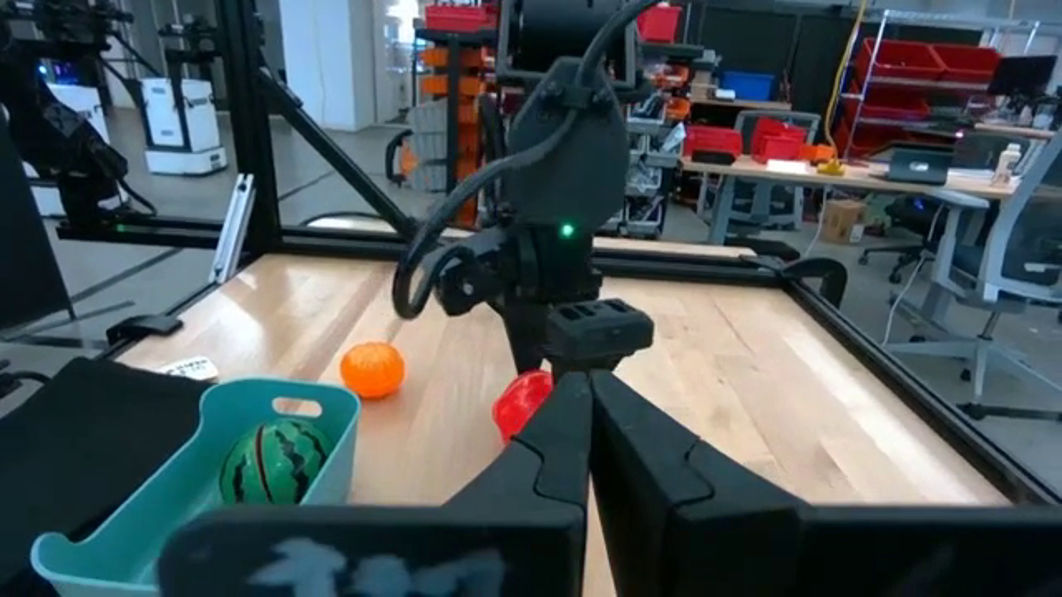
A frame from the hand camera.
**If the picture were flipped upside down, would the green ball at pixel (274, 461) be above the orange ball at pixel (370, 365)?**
yes

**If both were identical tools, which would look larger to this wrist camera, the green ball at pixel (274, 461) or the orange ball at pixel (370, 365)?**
the green ball

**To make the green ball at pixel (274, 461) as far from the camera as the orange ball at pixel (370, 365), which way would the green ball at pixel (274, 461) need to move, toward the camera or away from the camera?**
away from the camera

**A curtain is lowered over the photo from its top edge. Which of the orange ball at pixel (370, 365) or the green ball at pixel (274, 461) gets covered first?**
the orange ball

